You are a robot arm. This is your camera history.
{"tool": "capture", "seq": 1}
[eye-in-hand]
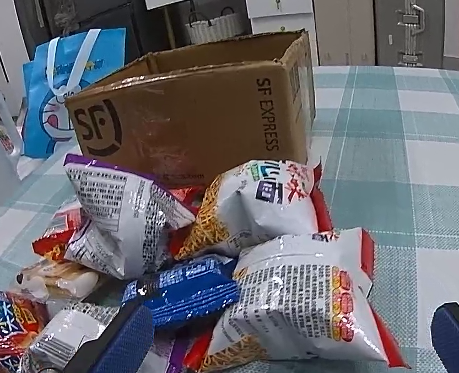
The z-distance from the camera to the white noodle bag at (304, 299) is 12 cm.
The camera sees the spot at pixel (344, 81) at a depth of 46 cm.
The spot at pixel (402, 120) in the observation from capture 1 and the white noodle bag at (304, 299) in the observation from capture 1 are 28 cm apart.
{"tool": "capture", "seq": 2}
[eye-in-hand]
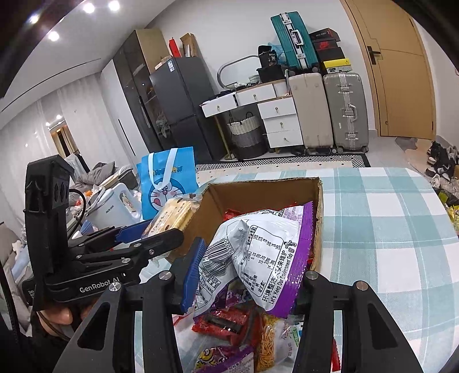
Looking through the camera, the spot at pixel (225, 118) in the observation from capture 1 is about 22 cm away.
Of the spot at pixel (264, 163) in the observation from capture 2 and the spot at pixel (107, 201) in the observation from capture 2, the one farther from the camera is the spot at pixel (264, 163) in the observation from capture 2.
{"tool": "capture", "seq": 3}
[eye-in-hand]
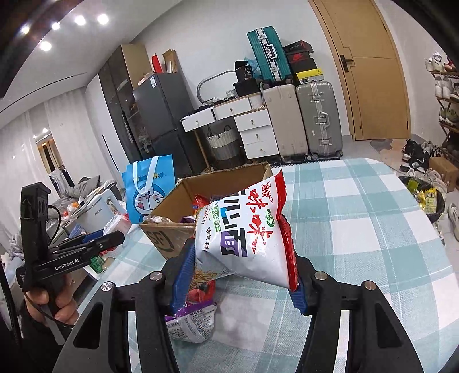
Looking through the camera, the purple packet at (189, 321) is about 14 cm away.
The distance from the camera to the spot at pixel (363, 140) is 165 cm.
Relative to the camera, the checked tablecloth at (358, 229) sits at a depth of 23 cm.
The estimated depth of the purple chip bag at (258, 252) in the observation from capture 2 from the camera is 9 cm.
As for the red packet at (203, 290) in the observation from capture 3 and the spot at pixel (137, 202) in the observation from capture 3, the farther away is the spot at pixel (137, 202) in the observation from capture 3.
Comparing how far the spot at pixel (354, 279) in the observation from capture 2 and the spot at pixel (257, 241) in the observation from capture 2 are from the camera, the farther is the spot at pixel (354, 279) in the observation from capture 2.
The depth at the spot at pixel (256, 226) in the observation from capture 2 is 10 cm.
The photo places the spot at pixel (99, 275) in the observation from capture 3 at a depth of 45 cm.
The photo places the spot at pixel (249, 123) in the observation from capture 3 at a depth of 161 cm.
